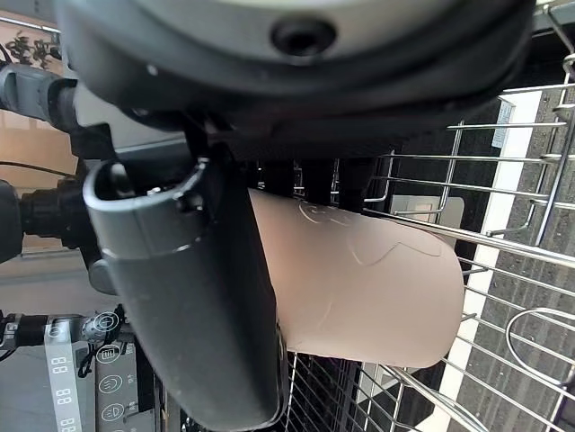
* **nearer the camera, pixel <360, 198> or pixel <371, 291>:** pixel <371, 291>
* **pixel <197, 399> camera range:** 7.2 centimetres
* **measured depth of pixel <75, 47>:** 4.4 centimetres
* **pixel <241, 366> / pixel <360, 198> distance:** 9.9 centimetres
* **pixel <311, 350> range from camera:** 11.0 centimetres
